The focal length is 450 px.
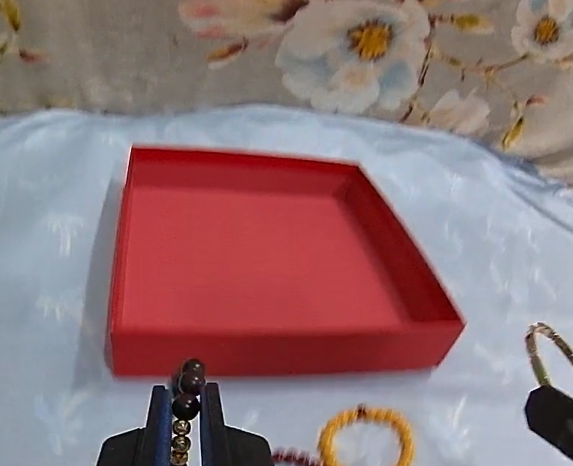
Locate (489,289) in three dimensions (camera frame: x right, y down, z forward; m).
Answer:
(0.218, 0.053, 0.439)

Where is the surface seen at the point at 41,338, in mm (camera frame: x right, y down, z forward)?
(-163, 70, 262)

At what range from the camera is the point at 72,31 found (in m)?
0.481

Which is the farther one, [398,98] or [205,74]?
[398,98]

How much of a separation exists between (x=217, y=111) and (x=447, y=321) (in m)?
0.434

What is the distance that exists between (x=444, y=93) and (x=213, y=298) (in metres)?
0.538

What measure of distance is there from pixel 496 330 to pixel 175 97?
0.493 m

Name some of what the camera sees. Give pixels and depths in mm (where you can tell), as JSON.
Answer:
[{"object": "dark bead bracelet", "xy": [185, 406]}, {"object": "dark red bracelet", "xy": [300, 460]}, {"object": "empty red box", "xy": [271, 260], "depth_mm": 391}]

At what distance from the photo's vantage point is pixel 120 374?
25.2 centimetres

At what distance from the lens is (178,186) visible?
0.446 meters

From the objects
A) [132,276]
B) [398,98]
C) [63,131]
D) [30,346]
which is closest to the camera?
[30,346]

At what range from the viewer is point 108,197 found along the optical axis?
0.407 meters

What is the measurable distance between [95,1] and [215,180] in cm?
27.7

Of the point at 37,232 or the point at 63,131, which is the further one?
the point at 63,131

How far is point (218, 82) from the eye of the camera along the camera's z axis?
59.5cm

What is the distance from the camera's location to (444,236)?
1.636 feet

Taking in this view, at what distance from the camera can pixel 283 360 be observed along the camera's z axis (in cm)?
27.3

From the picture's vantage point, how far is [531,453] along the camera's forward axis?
28.0 centimetres
